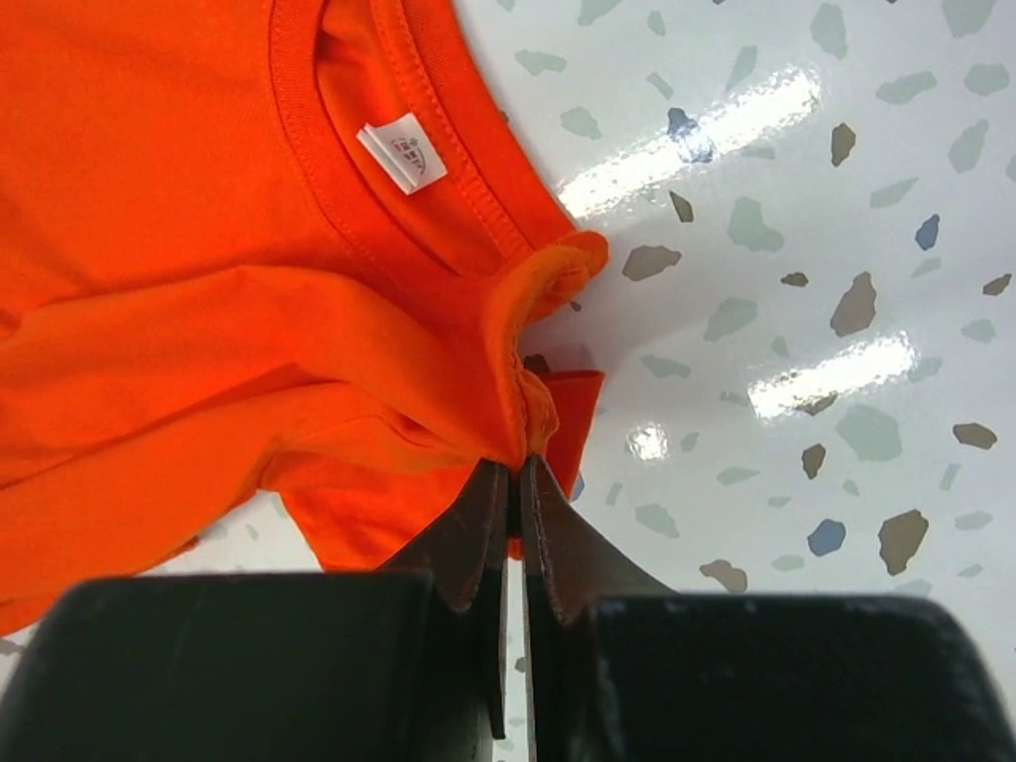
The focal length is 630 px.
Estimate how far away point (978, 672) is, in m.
0.031
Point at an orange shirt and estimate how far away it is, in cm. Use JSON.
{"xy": [238, 316], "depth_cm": 25.5}
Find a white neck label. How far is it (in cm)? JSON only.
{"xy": [400, 146], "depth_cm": 22.7}
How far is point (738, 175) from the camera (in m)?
0.214
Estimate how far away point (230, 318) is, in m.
0.256
